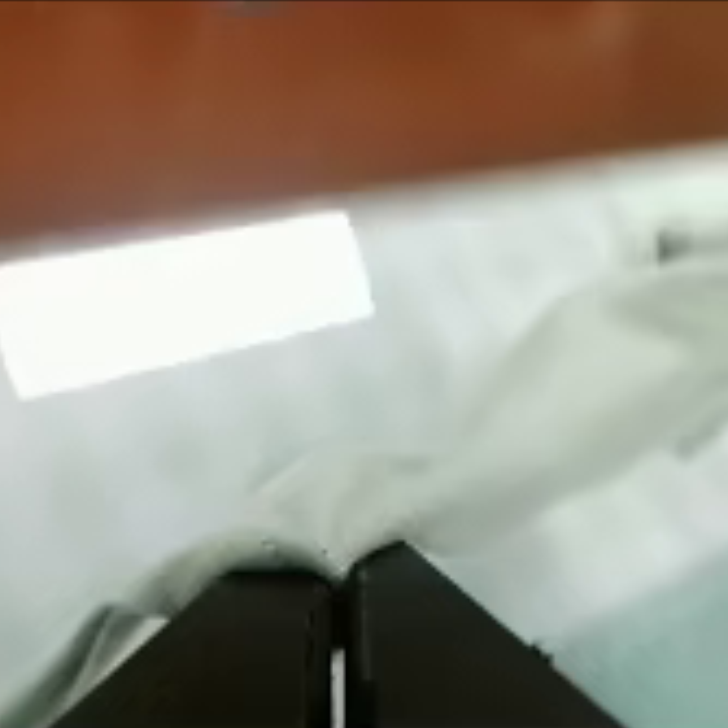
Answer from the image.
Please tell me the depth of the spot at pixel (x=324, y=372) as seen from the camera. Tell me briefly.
Along the camera's viewing axis, the spot at pixel (x=324, y=372) is 81.4 centimetres out.
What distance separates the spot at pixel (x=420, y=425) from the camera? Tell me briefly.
Seen from the camera, the spot at pixel (x=420, y=425) lies at a depth of 82.3 centimetres.
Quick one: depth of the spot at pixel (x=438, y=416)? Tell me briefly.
In camera coordinates, the spot at pixel (x=438, y=416) has a depth of 83.6 centimetres.
